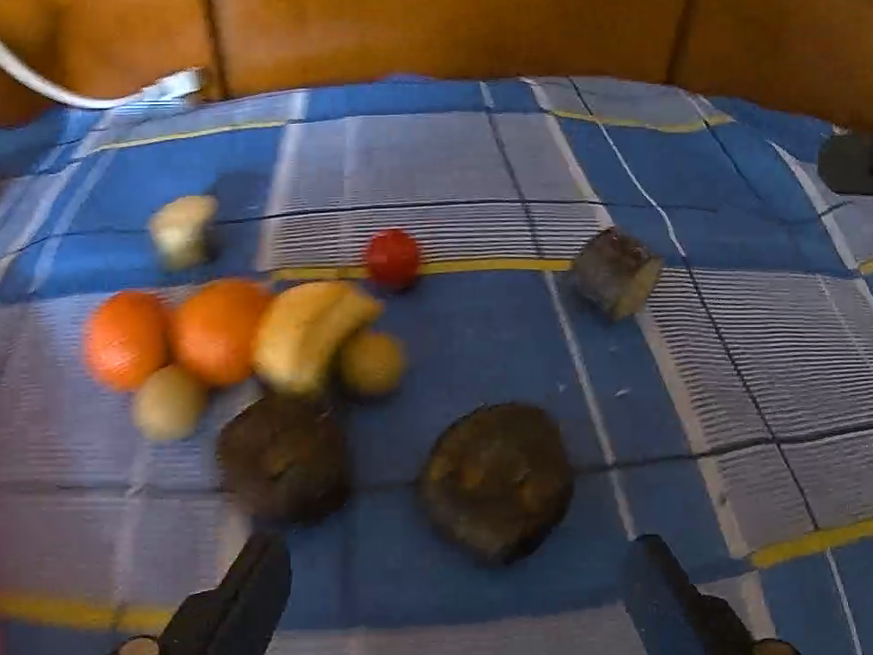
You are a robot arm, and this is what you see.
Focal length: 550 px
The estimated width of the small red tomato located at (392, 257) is 2.5 cm.
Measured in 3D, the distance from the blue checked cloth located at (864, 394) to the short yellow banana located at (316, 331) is 25.4 cm.
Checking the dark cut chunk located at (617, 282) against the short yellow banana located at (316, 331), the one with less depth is the short yellow banana.
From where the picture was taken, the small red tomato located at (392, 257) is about 22.7 cm away.
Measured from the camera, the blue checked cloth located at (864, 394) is 21.9 cm away.
